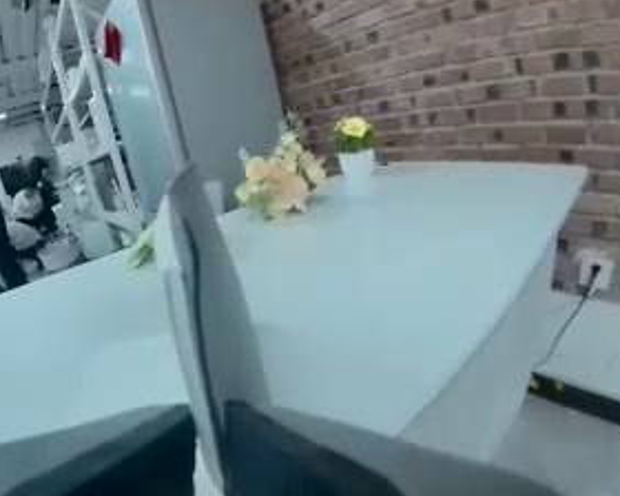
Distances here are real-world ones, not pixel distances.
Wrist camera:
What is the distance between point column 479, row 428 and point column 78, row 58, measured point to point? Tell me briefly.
I get 2.92 m.

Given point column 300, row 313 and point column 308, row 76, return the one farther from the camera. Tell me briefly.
I'd go with point column 308, row 76.

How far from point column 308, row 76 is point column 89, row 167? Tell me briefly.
Looks like 1.72 m.

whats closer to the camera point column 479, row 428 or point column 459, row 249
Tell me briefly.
Point column 479, row 428 is closer.

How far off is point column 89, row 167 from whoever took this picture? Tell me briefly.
Roughly 2.00 m.

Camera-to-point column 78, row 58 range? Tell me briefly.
Estimated at 1.90 m.

